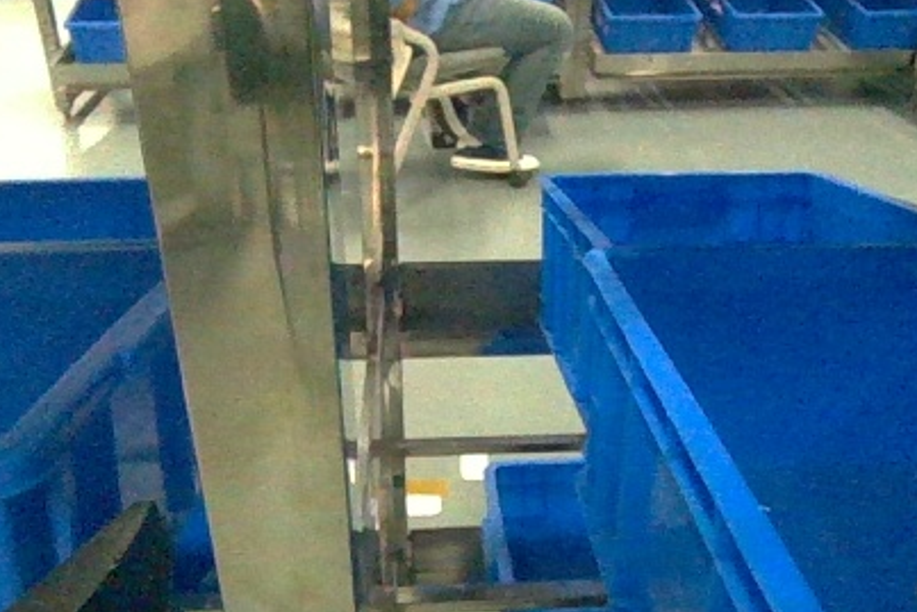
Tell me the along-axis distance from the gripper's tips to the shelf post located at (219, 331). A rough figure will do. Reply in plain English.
4 inches ahead.
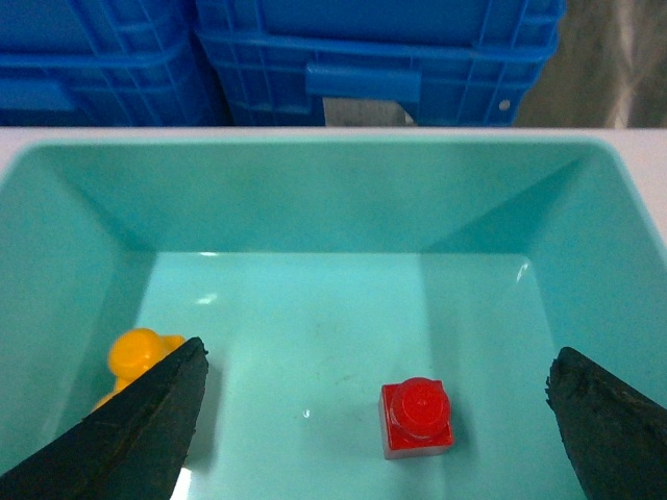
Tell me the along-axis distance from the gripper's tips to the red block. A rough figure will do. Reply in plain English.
2 inches ahead.
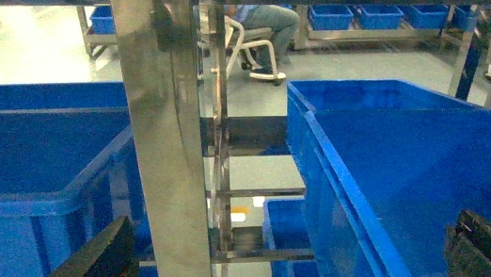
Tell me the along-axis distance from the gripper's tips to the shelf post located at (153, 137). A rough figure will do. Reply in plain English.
4 inches ahead.
